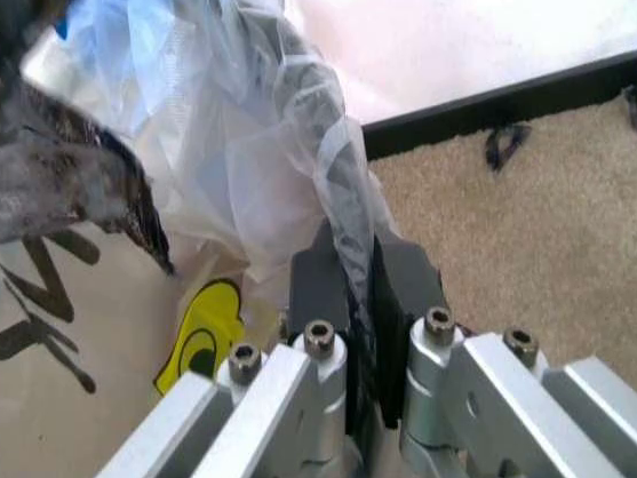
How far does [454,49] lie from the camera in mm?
460

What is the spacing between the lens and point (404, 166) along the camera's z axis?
0.54m

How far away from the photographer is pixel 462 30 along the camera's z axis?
0.44 m

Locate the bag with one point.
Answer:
(324,175)

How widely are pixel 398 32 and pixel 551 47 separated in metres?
0.20

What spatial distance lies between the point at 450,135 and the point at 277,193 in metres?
0.46

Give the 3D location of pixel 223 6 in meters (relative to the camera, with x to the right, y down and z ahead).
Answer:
(-0.031, -0.056, 0.119)

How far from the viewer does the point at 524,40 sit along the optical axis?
1.503 feet

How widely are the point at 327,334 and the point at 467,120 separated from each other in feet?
1.64

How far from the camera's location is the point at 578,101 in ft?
1.66

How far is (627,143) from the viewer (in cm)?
47.6

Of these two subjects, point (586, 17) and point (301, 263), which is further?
point (586, 17)

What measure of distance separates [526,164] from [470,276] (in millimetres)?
149

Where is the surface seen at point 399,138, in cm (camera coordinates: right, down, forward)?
(11.5, -10.6, 53.1)

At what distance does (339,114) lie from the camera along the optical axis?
111 millimetres

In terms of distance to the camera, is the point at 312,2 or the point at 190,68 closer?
the point at 190,68

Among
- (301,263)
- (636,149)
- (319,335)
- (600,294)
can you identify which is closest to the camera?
(319,335)

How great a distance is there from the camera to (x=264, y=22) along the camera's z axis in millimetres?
113
